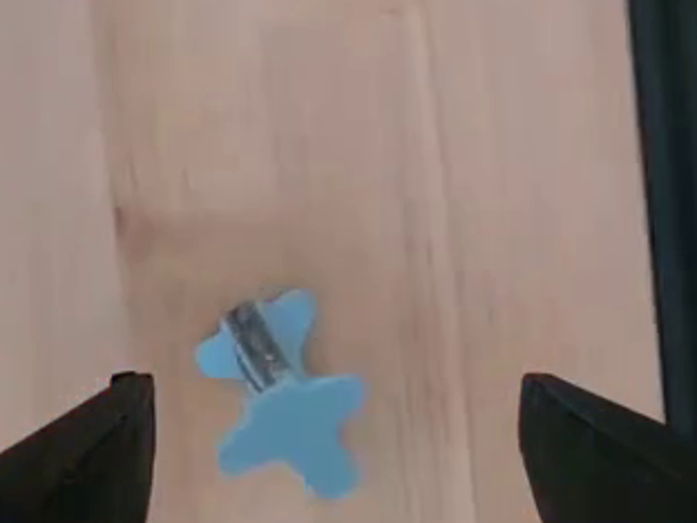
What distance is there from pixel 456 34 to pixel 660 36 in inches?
2.29

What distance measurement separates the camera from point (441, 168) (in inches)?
8.42

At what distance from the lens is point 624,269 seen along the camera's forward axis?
22.2 centimetres

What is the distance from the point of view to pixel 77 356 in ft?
0.658

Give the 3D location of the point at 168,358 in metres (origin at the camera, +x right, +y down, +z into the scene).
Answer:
(-0.052, 0.028, 0.204)

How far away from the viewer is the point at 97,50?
7.89 inches

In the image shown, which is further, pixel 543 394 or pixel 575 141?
pixel 575 141

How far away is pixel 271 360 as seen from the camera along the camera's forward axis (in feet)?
0.658

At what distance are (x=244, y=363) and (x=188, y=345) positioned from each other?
0.017m

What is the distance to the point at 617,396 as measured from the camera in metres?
0.222

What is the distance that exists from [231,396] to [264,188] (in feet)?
0.200

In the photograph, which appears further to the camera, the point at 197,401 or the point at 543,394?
the point at 197,401

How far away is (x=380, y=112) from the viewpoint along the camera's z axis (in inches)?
8.32

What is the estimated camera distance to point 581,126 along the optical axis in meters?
0.219

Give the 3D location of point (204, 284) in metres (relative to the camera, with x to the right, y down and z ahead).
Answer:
(-0.042, 0.007, 0.205)

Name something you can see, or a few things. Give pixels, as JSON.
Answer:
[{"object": "blue staple remover", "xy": [278, 396]}]

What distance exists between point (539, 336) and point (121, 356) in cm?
12.2

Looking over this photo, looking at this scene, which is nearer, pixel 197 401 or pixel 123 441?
pixel 123 441
